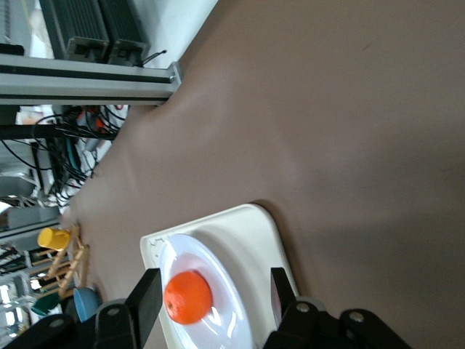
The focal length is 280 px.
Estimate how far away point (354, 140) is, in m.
0.242
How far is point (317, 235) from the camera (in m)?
0.284
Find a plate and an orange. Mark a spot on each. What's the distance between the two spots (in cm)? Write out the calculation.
Plate: pixel (223, 329), depth: about 42.8 cm
Orange: pixel (187, 301), depth: about 40.4 cm
Offset in the image plane: about 7.3 cm
Depth offset = 42.8 - 40.4 = 2.4 cm
Total distance = sqrt(offset in the image plane^2 + depth offset^2) = sqrt(7.3^2 + 2.4^2) = 7.7 cm
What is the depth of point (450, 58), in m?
0.186
